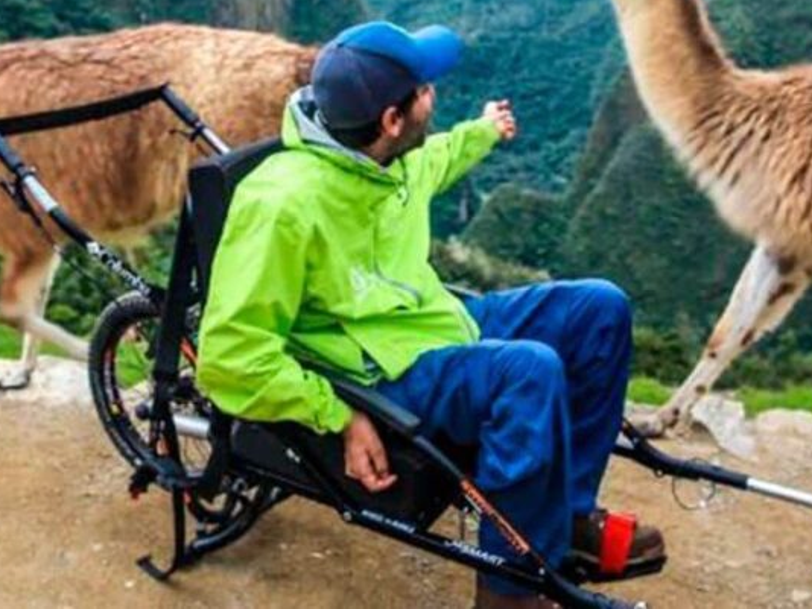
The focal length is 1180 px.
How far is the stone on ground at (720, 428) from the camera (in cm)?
498.8
